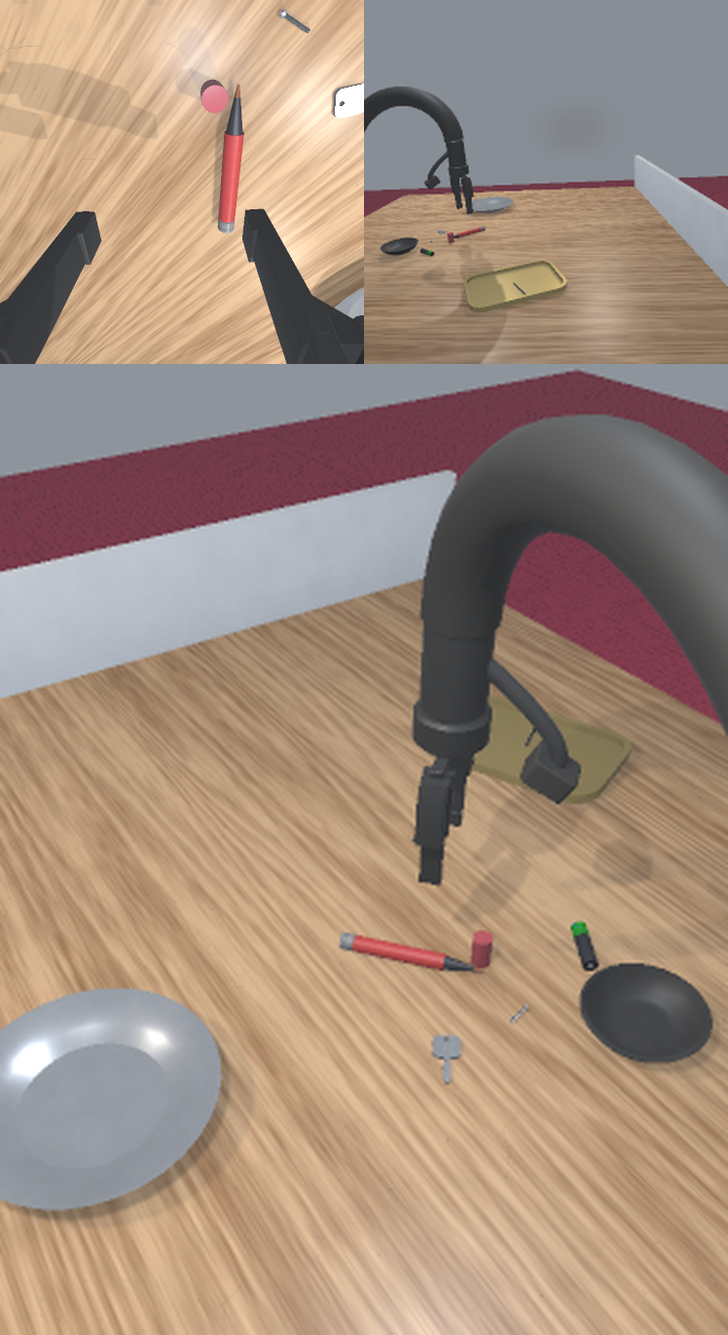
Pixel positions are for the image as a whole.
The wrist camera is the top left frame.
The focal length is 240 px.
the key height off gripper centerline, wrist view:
Up by 0.04 m
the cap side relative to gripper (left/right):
Right
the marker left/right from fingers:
Right by 0.04 m
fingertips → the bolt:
0.15 m
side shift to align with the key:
Right by 0.13 m
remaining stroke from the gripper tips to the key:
0.09 m
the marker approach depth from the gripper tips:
0.08 m
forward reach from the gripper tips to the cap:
0.07 m
